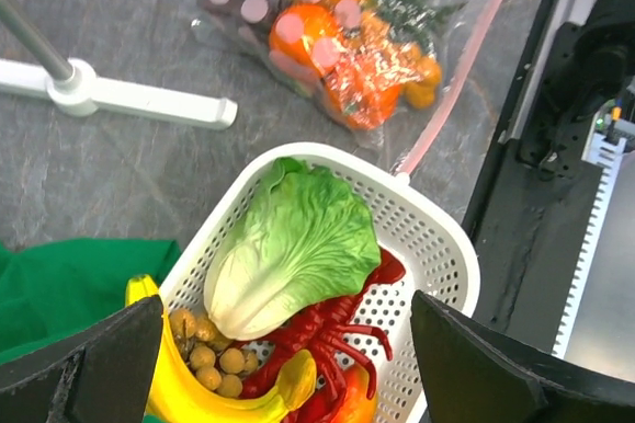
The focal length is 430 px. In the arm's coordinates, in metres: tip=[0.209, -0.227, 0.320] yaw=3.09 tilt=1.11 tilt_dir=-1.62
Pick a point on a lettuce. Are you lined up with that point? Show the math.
Lettuce: at (302, 249)
Where the gripper would land if it went straight down: (290, 333)
Error right in the picture ≈ 0.011 m
Error up in the picture ≈ 0.068 m
Picture right, in the arm's axes = (cos(yaw), sin(yaw)) = (cos(3.09), sin(3.09)) = (-0.999, 0.052)
Picture up, in the arm's axes = (-sin(yaw), cos(yaw)) = (-0.052, -0.999)
Move = error right × picture right + error up × picture up = 0.011 × (-0.999, 0.052) + 0.068 × (-0.052, -0.999) = (-0.015, -0.067) m
Target = tip + move = (0.209, -0.227) + (-0.015, -0.067) = (0.194, -0.294) m
Distance to move = √((-0.015)² + (-0.067)²) = 0.069 m
Lined up (within 0.02 m)? 0.069 ≥ 0.02, so no
